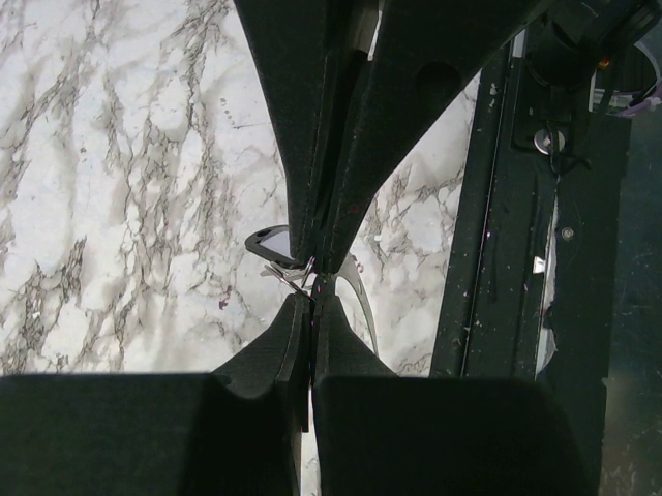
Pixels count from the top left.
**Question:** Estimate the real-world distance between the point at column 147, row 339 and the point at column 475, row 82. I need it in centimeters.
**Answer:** about 43.6 centimeters

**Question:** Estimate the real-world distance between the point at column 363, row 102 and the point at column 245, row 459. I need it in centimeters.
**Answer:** about 6.1 centimeters

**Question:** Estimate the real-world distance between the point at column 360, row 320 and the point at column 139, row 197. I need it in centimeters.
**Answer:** about 27.0 centimeters

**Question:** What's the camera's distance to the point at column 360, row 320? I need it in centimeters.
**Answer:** about 39.0 centimeters

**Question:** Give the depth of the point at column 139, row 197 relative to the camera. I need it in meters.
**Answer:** about 0.434 meters

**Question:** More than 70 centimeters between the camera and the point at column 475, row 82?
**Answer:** no

